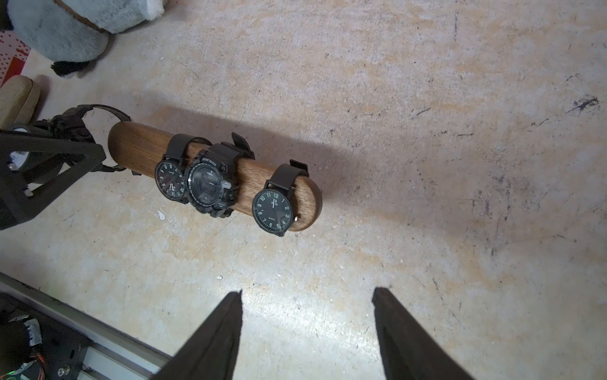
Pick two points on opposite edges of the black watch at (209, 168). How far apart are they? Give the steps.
True size ≈ 4.5 cm
Edge pixels: (192, 161), (238, 181)
Apparent size = √((238 - 192)² + (181 - 161)²) = 50 px
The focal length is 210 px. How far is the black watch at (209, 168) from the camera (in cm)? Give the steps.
Distance from the camera = focal length × true size / apparent size = 210 × 4.5 / 50 = 18.9 cm
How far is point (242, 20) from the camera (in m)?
0.343
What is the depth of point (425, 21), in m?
0.288
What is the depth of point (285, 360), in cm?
25.3
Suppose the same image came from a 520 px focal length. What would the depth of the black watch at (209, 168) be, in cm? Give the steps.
Distance from the camera = focal length × true size / apparent size = 520 × 4.5 / 50 = 46.8 cm
